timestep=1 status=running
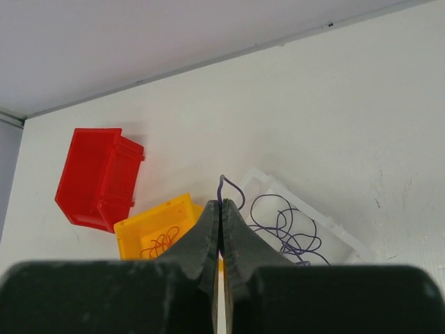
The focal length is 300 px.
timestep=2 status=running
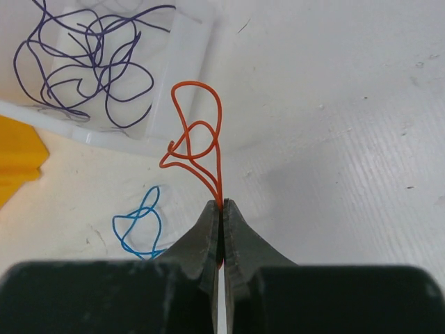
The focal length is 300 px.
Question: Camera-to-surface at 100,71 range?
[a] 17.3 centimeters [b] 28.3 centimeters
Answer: b

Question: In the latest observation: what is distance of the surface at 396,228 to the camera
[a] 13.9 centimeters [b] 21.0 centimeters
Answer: b

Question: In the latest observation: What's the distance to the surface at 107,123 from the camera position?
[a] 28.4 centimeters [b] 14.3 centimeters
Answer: a

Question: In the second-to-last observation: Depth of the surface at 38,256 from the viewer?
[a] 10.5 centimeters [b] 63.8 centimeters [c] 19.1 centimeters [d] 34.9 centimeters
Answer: b

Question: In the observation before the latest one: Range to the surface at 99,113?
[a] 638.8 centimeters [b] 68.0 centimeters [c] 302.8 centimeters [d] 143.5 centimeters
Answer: b

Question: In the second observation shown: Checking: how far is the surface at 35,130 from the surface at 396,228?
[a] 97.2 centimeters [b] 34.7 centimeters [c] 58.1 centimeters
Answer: b

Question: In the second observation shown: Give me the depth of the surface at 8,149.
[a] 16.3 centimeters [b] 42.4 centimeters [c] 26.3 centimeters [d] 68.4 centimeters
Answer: c

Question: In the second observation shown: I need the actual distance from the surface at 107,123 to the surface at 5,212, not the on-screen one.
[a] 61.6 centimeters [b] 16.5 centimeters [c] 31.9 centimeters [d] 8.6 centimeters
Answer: b

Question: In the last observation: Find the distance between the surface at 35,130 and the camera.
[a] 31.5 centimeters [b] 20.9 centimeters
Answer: a

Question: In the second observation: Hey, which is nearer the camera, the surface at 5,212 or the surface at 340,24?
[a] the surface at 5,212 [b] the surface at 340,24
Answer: b

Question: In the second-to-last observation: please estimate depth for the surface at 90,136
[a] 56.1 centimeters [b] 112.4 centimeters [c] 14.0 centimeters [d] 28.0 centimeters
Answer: a

